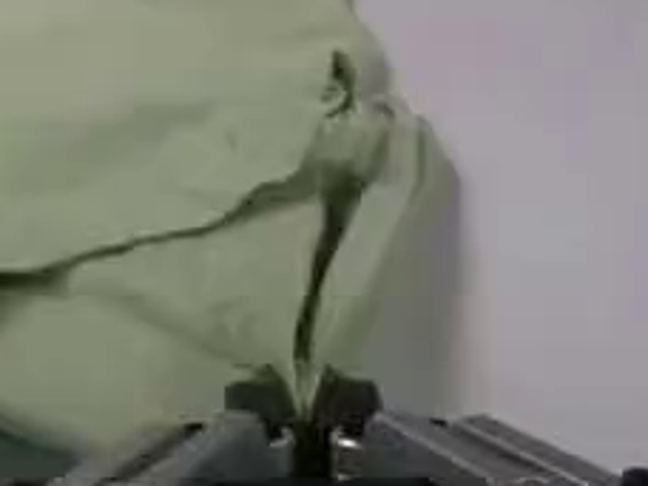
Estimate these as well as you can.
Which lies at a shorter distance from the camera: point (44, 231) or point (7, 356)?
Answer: Point (7, 356).
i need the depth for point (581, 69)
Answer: 462 mm.
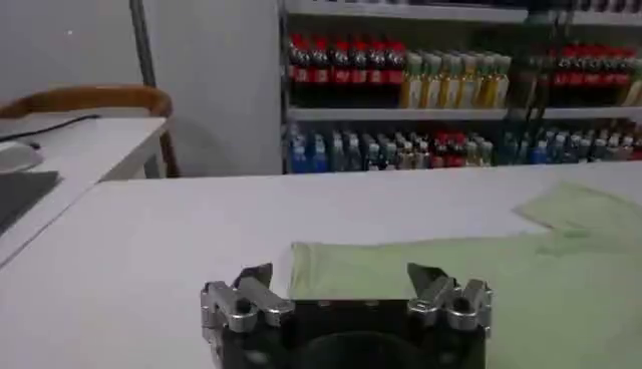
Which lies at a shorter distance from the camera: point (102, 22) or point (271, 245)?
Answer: Point (271, 245).
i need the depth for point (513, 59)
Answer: 1303 mm.
